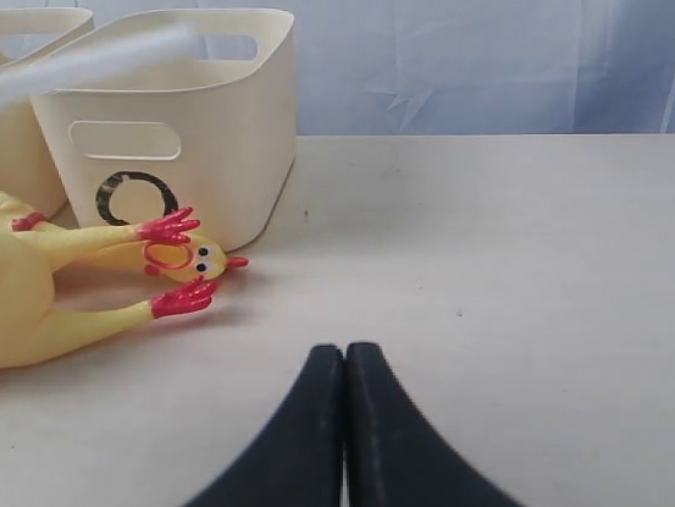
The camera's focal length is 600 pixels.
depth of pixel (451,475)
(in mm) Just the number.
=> 74
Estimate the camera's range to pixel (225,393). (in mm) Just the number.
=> 375
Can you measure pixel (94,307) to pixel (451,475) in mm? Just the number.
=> 421
